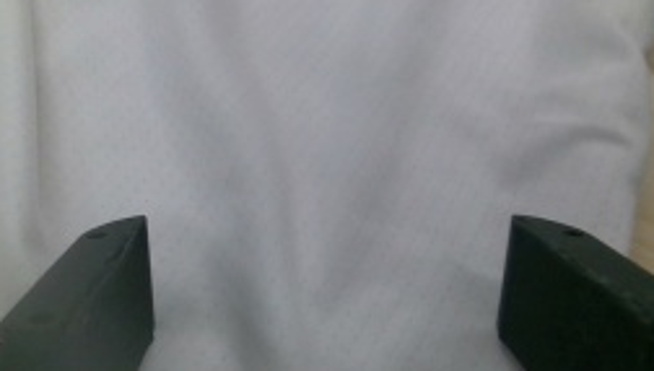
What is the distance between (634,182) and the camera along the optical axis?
13.2 cm

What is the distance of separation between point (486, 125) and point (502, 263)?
0.041 meters

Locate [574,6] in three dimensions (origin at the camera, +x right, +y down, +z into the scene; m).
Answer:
(0.066, -0.048, 0.160)

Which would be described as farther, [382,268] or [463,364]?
[382,268]

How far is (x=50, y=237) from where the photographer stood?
4.40 inches

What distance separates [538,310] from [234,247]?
58 mm

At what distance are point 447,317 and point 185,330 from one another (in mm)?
48

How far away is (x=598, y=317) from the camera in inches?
2.94

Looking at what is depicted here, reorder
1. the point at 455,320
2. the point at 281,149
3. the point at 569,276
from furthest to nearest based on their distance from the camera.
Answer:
the point at 281,149 > the point at 455,320 > the point at 569,276

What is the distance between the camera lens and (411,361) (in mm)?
107

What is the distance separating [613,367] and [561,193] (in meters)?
0.057

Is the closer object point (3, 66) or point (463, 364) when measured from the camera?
point (463, 364)

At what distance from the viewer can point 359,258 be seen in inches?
4.61

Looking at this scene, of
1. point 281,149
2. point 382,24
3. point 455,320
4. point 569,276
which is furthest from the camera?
point 382,24

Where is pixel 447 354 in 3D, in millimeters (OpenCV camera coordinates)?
(21, 30, 100)

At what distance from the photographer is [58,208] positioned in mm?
116

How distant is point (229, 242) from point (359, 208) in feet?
0.095

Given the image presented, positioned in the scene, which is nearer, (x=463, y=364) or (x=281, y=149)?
(x=463, y=364)

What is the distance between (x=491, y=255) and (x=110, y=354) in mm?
73

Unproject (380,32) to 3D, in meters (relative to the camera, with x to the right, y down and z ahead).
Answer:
(0.013, -0.039, 0.149)

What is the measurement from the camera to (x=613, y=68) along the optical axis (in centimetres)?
15.1

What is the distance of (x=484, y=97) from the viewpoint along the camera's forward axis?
0.466ft

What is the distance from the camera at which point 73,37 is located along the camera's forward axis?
13.8cm
